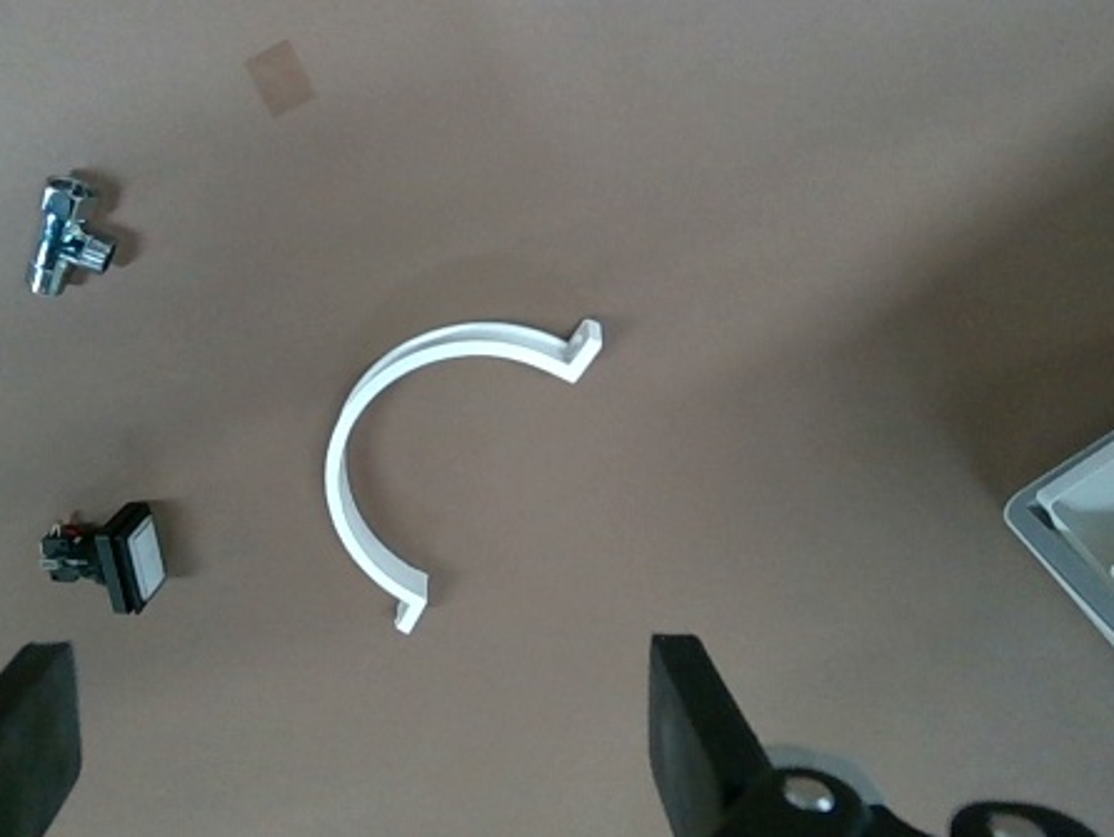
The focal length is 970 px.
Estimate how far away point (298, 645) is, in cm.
55.1
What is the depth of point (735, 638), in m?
0.537
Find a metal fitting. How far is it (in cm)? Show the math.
Location: (68, 233)
Opposite edges: (41, 234), (113, 245)
Size in the image = √((113 - 41)² + (245 - 234)²) = 73 px
True size ≈ 3.4 cm
Depth = focal length × true size / size in the image = 970 × 3.4 / 73 = 45.2 cm
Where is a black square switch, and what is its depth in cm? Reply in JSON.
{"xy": [116, 560], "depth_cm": 50.0}
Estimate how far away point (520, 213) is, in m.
0.465
